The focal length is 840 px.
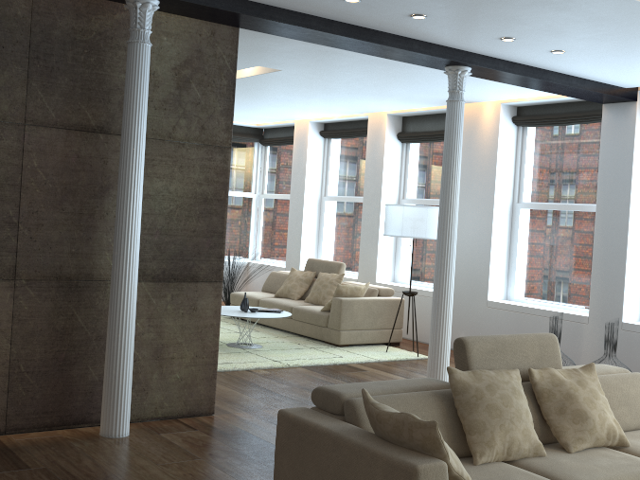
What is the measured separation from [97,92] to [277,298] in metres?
6.03

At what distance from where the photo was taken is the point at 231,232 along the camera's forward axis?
14481mm

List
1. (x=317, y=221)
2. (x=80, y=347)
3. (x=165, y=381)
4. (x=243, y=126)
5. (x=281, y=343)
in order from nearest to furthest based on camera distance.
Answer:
(x=80, y=347) → (x=165, y=381) → (x=281, y=343) → (x=317, y=221) → (x=243, y=126)

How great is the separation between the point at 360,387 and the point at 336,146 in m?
9.11

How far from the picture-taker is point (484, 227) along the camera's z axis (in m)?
10.1

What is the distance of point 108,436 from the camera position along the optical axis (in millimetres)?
5503

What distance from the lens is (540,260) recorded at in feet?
32.1

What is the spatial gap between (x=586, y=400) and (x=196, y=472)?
2240 millimetres

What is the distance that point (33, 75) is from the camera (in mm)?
5341

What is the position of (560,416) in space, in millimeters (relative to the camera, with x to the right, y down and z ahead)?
(1283, 941, 4554)

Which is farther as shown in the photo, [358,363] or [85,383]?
[358,363]

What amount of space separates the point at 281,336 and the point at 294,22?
5212 millimetres

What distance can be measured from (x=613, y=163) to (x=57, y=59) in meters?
5.74

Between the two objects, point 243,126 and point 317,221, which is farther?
point 243,126

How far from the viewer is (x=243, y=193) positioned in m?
14.6

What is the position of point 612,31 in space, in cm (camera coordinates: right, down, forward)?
(209, -149, 605)

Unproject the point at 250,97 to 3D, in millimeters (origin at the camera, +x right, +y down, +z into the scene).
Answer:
(-897, -1830, 10754)

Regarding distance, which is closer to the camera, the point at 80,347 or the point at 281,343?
the point at 80,347

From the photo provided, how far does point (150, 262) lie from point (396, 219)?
4126 millimetres

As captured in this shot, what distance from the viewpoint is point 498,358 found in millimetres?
4617

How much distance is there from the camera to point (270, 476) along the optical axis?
4943mm

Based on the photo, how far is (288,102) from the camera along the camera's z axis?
433 inches

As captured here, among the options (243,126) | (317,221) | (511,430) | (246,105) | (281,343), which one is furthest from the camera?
(243,126)
